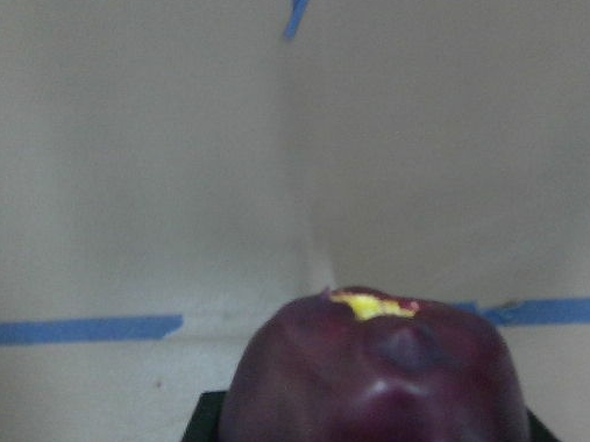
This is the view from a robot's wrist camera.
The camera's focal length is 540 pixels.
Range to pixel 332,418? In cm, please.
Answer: Roughly 13.0 cm
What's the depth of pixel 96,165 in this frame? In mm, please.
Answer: Roughly 198 mm
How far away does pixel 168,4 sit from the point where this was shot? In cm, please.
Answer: Roughly 17.9 cm
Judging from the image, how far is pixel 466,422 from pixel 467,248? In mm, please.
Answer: Roughly 70 mm
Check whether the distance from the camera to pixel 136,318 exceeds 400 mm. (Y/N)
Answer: N
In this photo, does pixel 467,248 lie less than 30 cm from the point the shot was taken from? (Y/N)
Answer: Y
